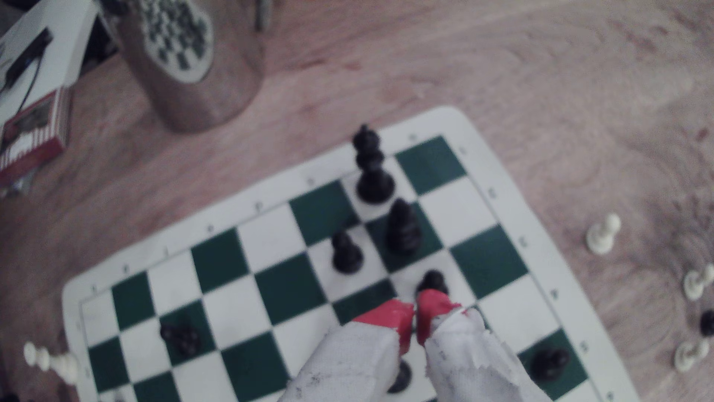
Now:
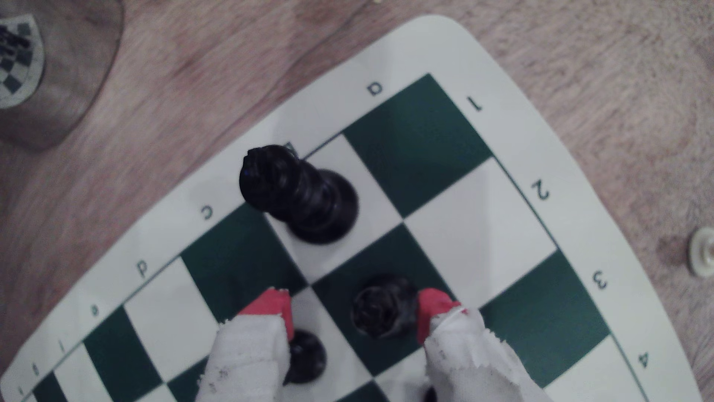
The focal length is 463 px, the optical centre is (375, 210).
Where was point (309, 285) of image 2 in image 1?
[362, 223]
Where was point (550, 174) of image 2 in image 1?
[499, 187]
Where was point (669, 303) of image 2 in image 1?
[571, 264]
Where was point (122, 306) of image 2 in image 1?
[235, 227]
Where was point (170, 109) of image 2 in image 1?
[294, 129]
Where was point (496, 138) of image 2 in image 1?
[472, 167]
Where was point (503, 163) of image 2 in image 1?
[473, 179]
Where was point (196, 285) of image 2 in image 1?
[294, 218]
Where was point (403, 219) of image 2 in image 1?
[417, 197]
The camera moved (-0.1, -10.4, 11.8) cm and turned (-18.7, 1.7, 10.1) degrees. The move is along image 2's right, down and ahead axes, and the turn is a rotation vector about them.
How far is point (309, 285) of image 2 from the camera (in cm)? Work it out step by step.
Same point in image 1: (362, 223)
Lens distortion: small
Without the rotation = (362, 223) rotated by (18.7, -1.7, -10.1) degrees = (336, 72)
Shift in y = 72 - 285 = -213 px
Pixels from centre = 72 - 210 = -138 px
Depth = (focal length * move down - pixels from centre * move ahead) / shift = (463 * (-10.4) - (-138) * 11.8) / (-213) = (-4815.2 - (-1628.4)) / (-213) = -3186.8 / (-213) = 15.0 cm
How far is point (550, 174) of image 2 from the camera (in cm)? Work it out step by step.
Same point in image 1: (499, 187)
Lens distortion: too large to triangulate
Estimated depth ~ 14.3 cm
